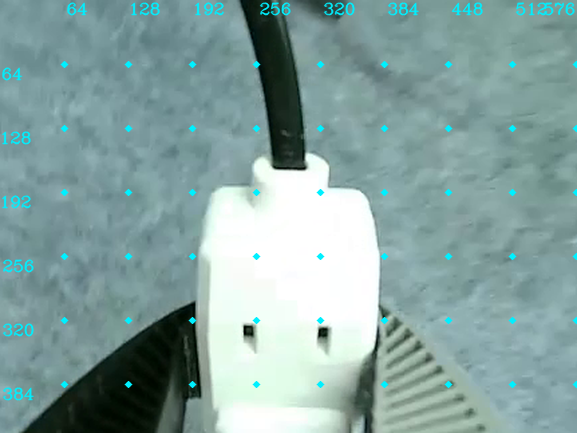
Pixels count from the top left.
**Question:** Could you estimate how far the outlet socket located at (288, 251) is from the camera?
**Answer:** 0.107 meters.

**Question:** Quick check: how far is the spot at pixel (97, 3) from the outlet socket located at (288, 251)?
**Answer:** Around 0.090 meters, point to point.

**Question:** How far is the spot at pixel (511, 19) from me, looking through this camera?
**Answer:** Somewhere near 0.163 meters.

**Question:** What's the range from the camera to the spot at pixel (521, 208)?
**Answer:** Roughly 0.184 meters from the viewpoint.

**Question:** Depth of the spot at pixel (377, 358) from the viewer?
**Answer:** I'd say 0.110 meters.

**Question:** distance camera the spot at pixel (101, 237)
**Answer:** I'd say 0.177 meters.

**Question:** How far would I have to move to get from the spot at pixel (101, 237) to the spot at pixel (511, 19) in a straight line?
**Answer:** My estimate is 0.128 meters.

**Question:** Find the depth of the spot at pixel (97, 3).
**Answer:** The depth is 0.153 meters.

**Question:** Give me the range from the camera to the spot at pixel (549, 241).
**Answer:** Roughly 0.189 meters from the viewpoint.

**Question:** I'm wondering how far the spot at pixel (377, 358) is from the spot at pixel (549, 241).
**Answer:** ~0.102 meters

